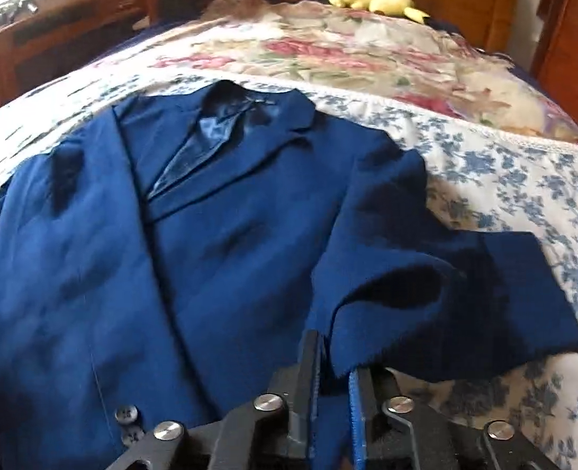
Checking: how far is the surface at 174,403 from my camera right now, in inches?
5.9 inches, roughly.
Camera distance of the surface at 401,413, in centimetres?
It's about 6.8 centimetres away.
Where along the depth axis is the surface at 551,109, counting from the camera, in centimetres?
Its depth is about 49.0 centimetres.
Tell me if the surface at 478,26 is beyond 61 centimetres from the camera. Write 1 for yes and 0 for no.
1
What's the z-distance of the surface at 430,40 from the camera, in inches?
It's 41.6 inches away.
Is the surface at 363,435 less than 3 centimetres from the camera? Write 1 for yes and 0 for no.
0
